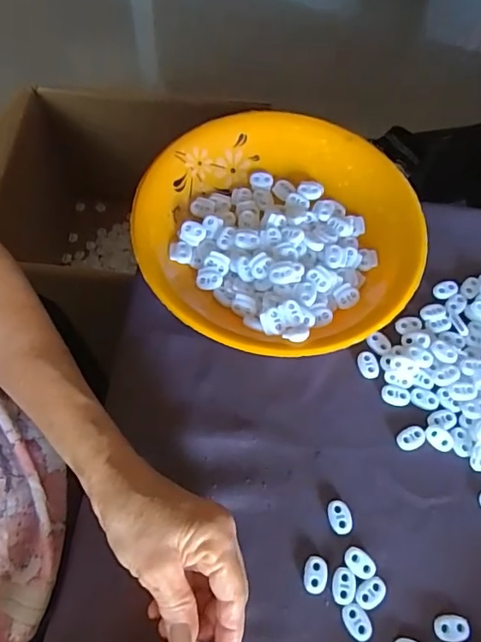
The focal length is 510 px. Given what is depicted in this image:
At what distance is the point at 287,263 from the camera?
1.385ft

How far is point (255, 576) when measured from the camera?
13.83 inches

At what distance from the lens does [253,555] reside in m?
0.36

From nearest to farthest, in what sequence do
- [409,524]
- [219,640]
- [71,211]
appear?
1. [219,640]
2. [409,524]
3. [71,211]

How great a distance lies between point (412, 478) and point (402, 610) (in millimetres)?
88

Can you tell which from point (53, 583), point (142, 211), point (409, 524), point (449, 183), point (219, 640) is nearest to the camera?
point (219, 640)

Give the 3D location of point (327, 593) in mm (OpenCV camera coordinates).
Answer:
(59, 184, 347)

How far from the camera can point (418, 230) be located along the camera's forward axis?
0.43 metres

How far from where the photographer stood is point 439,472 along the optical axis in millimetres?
388

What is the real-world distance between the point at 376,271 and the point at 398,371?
8.9 cm

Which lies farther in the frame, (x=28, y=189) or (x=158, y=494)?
(x=28, y=189)

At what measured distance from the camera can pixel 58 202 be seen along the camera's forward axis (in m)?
1.16

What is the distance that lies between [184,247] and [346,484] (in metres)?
0.23

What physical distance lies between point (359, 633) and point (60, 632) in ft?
0.63

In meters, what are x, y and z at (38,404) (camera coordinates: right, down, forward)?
(-0.130, 0.054, 0.332)

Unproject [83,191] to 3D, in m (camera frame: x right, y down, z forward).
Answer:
(-0.349, -0.288, 1.142)

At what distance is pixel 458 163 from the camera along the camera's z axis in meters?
0.75

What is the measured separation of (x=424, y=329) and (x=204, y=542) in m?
0.26

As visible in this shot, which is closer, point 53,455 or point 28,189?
point 53,455

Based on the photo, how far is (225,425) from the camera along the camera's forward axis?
39.1 cm

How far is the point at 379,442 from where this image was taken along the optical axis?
39.5 centimetres

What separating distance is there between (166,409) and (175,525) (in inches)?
4.41

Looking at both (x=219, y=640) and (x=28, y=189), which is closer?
(x=219, y=640)
